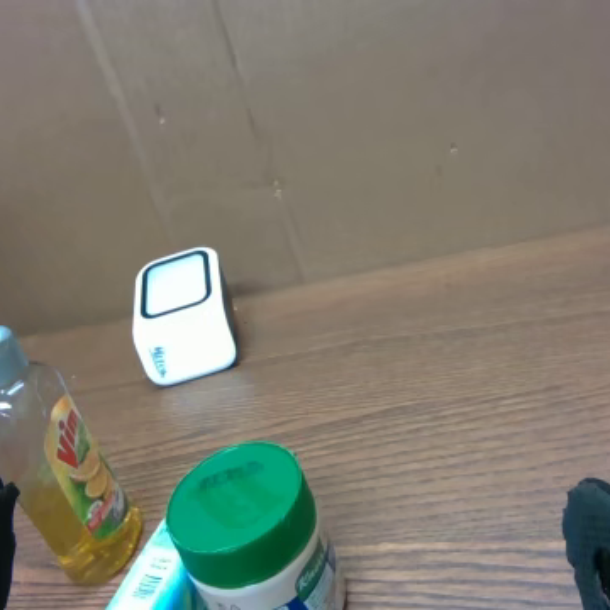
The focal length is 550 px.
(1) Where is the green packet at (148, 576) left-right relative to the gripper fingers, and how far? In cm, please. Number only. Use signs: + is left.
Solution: 7.6
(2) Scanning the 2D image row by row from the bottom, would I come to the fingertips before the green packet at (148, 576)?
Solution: no
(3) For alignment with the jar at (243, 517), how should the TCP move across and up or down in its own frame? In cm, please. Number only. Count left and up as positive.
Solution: (2.7, -11.2)
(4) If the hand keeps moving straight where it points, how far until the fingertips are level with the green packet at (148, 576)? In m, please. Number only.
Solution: 0.113
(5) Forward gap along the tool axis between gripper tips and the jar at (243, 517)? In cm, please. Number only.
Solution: 10.5
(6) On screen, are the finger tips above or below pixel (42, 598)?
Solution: above
